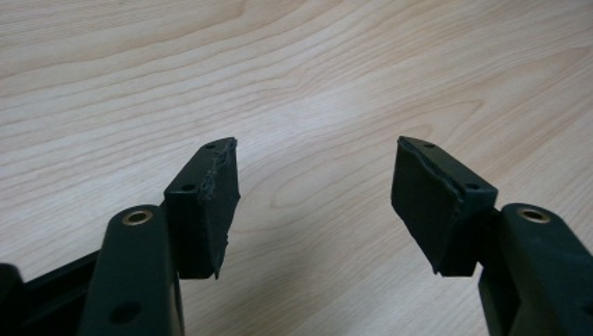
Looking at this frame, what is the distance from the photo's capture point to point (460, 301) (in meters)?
0.134

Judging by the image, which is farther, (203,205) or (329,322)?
(329,322)

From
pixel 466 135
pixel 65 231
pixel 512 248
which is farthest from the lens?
pixel 466 135

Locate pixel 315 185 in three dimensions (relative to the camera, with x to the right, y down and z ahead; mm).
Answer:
(9, 8, 147)

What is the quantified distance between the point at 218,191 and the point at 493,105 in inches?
7.56

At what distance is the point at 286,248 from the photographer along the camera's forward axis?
0.131 m

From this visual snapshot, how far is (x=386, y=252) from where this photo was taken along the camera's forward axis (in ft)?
0.455

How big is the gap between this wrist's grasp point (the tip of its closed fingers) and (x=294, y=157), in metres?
0.043

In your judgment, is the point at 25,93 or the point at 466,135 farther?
the point at 466,135

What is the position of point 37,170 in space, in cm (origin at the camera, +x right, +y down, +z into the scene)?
(-10.9, 0.1, 12.6)

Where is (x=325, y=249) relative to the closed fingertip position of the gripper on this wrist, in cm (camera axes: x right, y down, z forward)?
(0.3, 3.4, 2.3)

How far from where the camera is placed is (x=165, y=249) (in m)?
0.062

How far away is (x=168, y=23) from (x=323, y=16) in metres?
0.100

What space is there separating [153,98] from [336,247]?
0.115 metres

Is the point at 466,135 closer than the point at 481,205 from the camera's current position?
No

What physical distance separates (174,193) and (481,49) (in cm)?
24.2

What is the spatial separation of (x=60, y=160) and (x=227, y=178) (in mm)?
87

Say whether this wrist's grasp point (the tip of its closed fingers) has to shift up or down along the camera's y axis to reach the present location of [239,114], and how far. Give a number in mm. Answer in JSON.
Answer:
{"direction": "up", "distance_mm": 30}

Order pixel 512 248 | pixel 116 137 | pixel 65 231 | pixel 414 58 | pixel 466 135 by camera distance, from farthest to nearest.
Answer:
pixel 414 58, pixel 466 135, pixel 116 137, pixel 65 231, pixel 512 248

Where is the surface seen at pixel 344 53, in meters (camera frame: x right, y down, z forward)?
(0.031, -0.073, 0.192)

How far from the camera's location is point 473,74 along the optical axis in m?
0.207

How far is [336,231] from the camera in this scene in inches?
5.47

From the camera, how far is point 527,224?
0.217 feet

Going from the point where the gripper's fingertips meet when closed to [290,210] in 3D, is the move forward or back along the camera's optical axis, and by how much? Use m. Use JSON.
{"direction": "forward", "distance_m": 0.028}

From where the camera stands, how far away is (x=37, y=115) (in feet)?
0.448

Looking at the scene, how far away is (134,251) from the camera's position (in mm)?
62

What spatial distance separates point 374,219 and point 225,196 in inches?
3.13
